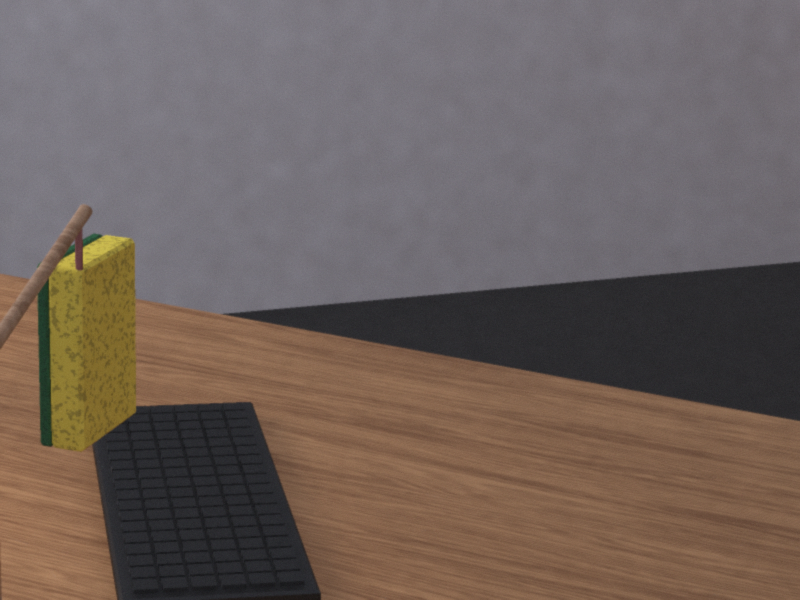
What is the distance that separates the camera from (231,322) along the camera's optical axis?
205.0 centimetres

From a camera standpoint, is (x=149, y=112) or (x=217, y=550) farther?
(x=149, y=112)

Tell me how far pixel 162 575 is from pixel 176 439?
0.815 ft

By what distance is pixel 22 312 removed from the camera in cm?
107.0

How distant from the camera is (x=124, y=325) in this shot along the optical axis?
1.180m

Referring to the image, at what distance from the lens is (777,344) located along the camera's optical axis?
15.827ft

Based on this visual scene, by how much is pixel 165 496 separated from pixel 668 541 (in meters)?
0.357

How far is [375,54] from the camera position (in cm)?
487.0

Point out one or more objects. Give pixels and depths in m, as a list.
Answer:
- sponge (87, 344): 1.141 m

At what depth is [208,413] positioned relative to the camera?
5.838ft

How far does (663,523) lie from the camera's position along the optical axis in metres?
1.640

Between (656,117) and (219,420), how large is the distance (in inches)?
138.23

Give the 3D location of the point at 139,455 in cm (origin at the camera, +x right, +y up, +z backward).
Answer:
(-19.3, -11.5, -169.1)

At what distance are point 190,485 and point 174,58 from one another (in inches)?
124.04

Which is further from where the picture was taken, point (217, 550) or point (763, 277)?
point (763, 277)

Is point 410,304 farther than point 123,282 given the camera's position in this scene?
Yes

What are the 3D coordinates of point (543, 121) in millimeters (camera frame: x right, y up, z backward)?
(318, 396, -5063)

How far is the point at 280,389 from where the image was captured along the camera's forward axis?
1.886 m
